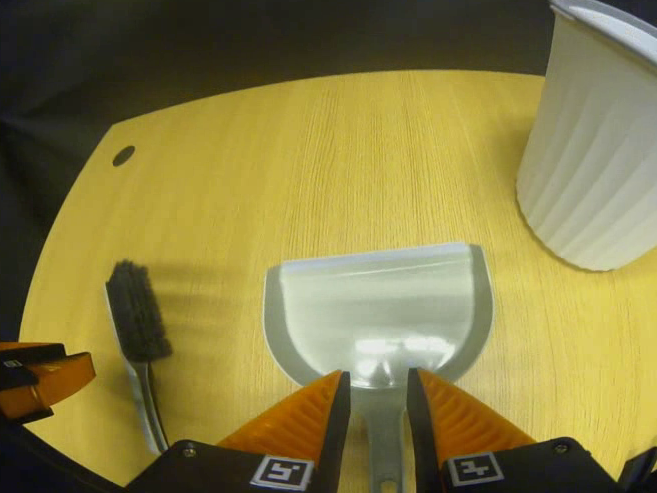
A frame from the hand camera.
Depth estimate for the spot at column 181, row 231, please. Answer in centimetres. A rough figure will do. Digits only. 36
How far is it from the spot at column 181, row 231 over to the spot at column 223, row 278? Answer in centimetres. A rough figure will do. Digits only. 10
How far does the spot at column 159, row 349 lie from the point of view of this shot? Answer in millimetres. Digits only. 289
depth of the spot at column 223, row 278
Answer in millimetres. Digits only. 321
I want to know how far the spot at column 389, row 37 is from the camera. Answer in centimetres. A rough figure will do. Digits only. 34
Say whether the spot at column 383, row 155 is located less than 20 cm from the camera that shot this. No
